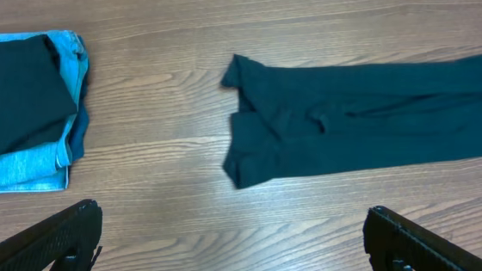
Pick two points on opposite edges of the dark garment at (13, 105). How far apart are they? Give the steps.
Real size ≈ 15.2 cm
Edge pixels: (5, 42), (19, 150)
Apparent size = √((19 − 5)² + (150 − 42)²) = 109 px
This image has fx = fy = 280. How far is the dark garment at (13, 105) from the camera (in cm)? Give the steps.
Depth = focal length × real size ÷ apparent size = 280 × 15.2 ÷ 109 = 39.0 cm
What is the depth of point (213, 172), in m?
0.478
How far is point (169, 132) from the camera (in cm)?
49.1
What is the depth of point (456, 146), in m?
0.497
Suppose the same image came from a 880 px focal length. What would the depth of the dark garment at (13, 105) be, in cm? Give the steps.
Depth = focal length × real size ÷ apparent size = 880 × 15.2 ÷ 109 = 122.7 cm
